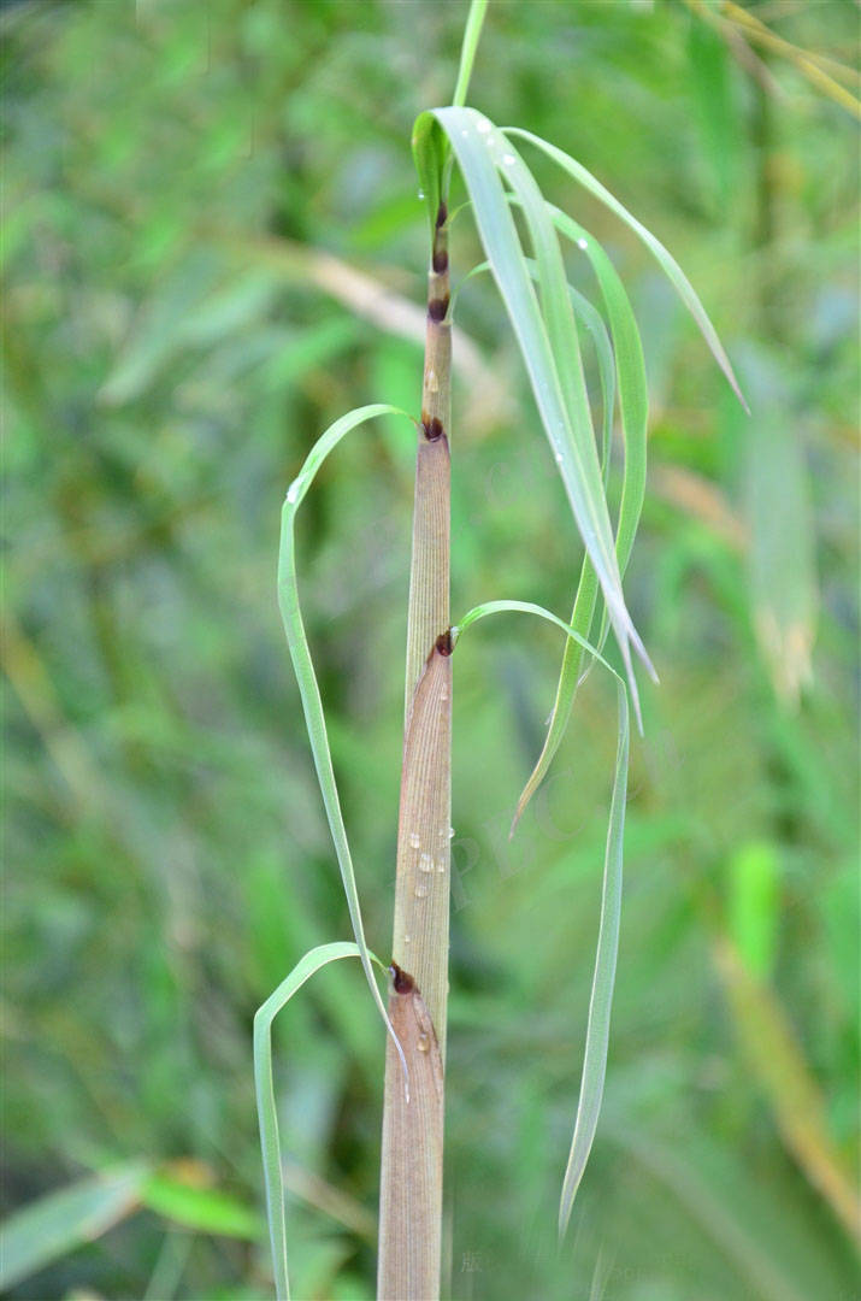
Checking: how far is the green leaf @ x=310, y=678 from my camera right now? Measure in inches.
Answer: 14.3
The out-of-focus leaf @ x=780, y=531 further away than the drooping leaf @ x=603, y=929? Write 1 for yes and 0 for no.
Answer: 1
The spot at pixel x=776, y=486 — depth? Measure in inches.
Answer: 31.0
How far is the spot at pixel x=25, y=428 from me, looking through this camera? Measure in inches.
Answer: 41.7
